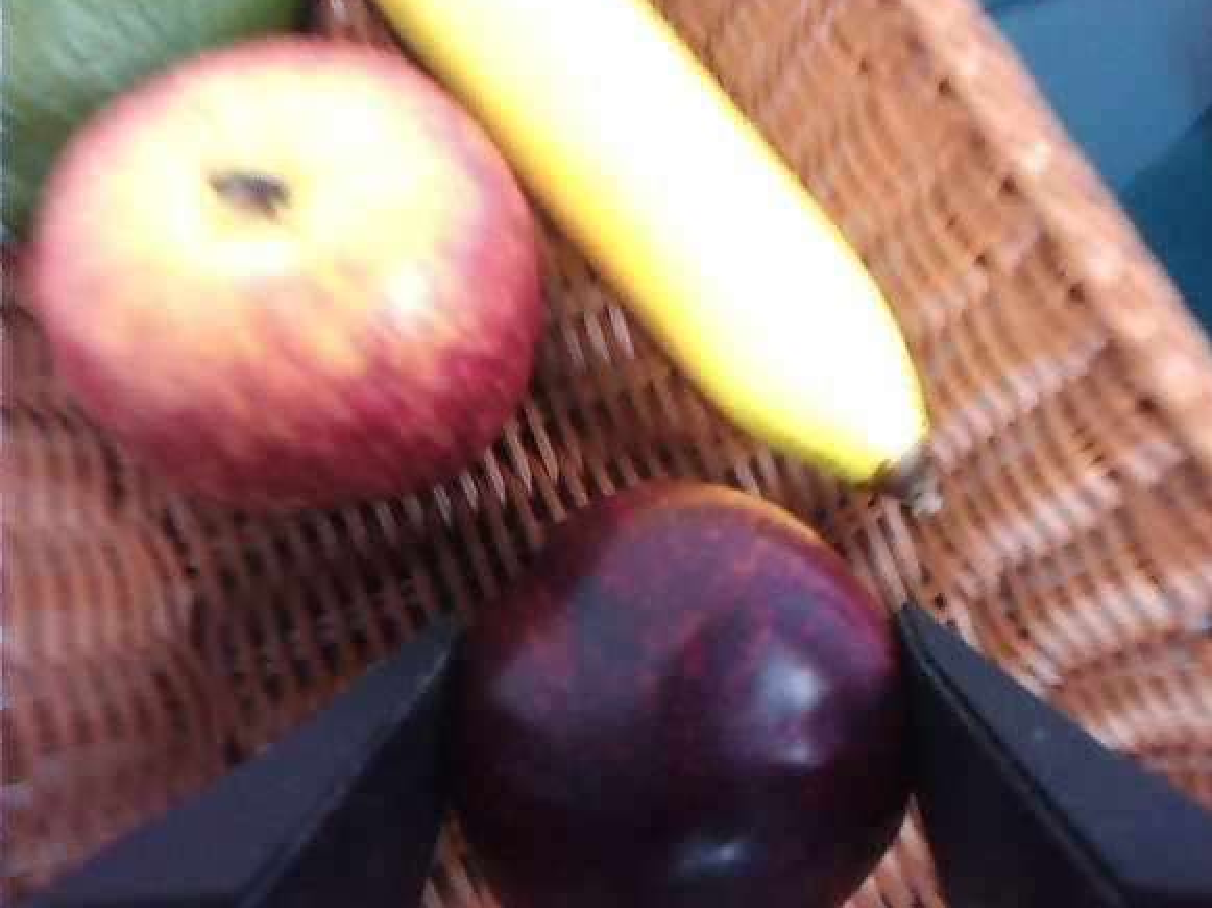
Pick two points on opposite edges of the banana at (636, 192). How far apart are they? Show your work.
Actual size ≈ 3.7 cm
Edges: (577, 242), (737, 109)
Size in pixels = √((737 − 577)² + (242 − 109)²) = 208 px
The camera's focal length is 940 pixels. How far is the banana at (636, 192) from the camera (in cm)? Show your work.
Distance = focal length × actual size / size in pixels = 940 × 3.7 / 208 = 16.7 cm
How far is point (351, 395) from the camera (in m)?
0.12
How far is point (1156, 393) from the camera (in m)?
0.14
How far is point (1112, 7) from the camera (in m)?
0.24
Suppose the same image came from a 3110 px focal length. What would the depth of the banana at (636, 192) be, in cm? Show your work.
Distance = focal length × actual size / size in pixels = 3110 × 3.7 / 208 = 55.3 cm
